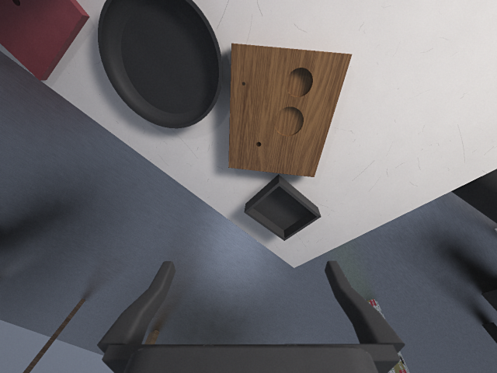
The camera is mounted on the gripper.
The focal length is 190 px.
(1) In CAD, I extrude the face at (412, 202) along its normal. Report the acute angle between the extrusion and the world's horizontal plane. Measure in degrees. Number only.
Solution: 90
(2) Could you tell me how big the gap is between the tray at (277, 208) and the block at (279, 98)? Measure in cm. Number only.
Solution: 1.3
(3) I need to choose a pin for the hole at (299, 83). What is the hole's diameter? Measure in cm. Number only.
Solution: 3.2
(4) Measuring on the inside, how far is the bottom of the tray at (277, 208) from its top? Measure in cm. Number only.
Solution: 2.2
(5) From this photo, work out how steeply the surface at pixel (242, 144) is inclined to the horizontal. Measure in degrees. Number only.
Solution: 0
